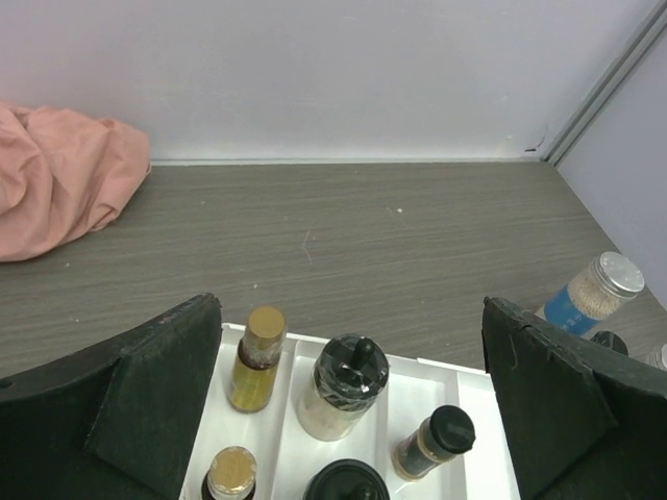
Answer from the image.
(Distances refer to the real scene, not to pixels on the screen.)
Operator: how far the spot at pixel x=84, y=325 from the spot at pixel x=152, y=253
Robot: 10.9 cm
Operator: How far away from the viewer does the spot at pixel x=204, y=234 sit?
Robot: 57.4 cm
Operator: Compute the depth of the spot at pixel x=84, y=325 in camera coordinates.
Robot: 46.8 cm
Operator: Looking at this photo, is the spot at pixel x=244, y=181 or the spot at pixel x=192, y=355 farther from where the picture was taken?
Robot: The spot at pixel x=244, y=181
Operator: How far does the camera sit from the spot at pixel x=33, y=386?
Robot: 7.5 cm
